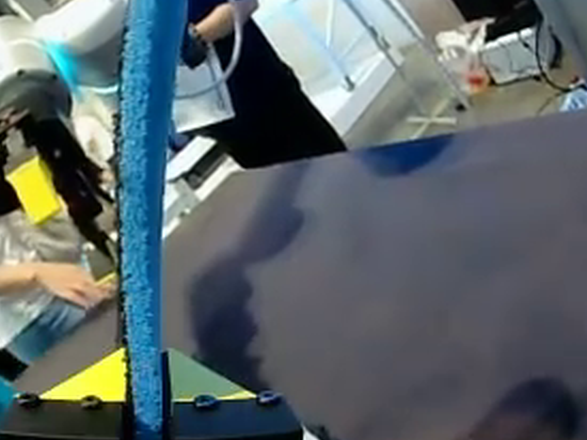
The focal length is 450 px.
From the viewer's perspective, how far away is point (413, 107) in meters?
2.696

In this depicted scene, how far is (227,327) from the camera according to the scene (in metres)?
0.519

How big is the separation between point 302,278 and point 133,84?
45.6 cm

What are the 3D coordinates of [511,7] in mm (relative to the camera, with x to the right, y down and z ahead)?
(1237, -1027, 2006)

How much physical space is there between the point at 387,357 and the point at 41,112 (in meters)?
0.356

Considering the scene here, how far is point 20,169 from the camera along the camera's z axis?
0.801 feet

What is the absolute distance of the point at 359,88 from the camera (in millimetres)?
3177

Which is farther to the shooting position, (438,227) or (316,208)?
(316,208)

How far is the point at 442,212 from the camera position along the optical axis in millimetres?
423

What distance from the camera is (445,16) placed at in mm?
2624

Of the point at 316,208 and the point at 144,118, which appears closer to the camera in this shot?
the point at 144,118

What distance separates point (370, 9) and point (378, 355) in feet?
11.539

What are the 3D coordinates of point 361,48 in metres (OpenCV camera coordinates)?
(0.603, -1.321, 3.402)

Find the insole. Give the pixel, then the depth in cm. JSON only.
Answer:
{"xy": [159, 41], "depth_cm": 5.6}

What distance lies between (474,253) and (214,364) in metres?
0.290

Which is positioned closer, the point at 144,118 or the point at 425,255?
the point at 144,118

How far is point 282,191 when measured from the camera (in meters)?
0.765

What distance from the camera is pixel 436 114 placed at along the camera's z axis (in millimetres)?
2394
